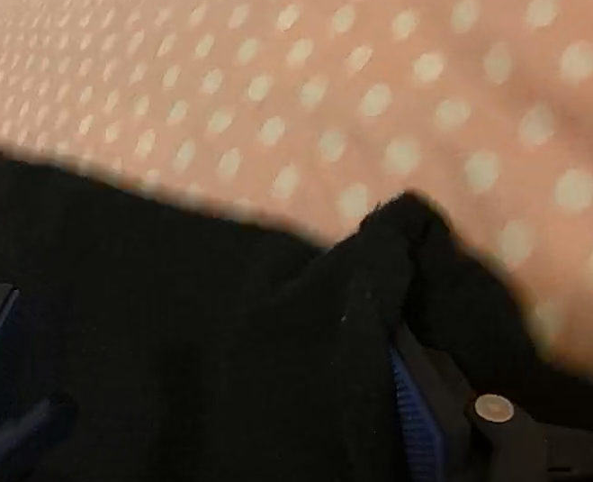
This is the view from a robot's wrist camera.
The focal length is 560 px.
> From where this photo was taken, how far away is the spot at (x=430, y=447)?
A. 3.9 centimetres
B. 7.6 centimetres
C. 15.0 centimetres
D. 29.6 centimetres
B.
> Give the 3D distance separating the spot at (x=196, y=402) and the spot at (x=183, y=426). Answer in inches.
0.3 inches
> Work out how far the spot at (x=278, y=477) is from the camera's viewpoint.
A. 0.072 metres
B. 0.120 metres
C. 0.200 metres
B.
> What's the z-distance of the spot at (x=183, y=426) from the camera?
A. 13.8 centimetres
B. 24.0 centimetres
A.
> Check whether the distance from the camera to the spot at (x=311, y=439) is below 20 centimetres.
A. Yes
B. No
A.
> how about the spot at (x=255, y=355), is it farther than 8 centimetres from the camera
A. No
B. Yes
B.
